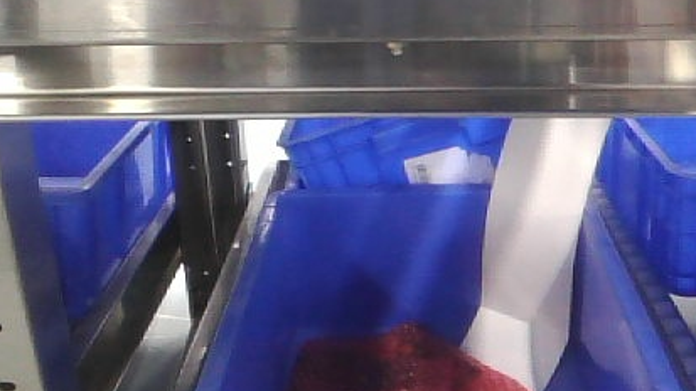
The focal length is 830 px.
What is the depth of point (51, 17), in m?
0.309
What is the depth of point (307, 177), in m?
0.971
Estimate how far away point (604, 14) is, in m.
0.306
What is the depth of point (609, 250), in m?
0.786
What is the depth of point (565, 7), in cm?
30.6
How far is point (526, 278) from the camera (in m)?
0.899
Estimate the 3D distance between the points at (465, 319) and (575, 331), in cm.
12.4
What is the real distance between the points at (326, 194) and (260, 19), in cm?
66.2
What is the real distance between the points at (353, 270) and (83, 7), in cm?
68.4
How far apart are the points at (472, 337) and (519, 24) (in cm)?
68.9
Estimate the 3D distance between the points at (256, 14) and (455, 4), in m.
0.074
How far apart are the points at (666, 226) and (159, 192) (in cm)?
74.3
